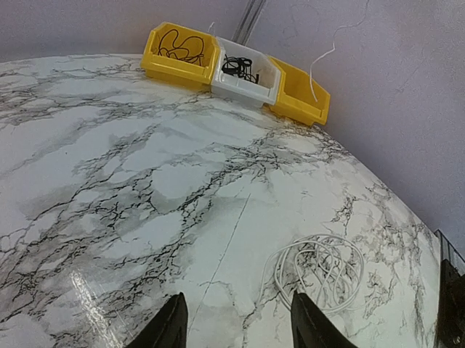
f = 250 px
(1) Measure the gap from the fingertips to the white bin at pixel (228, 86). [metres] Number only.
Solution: 0.361
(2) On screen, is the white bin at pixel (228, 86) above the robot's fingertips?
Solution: yes
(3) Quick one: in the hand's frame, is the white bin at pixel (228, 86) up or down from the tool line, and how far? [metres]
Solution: 0.065 up
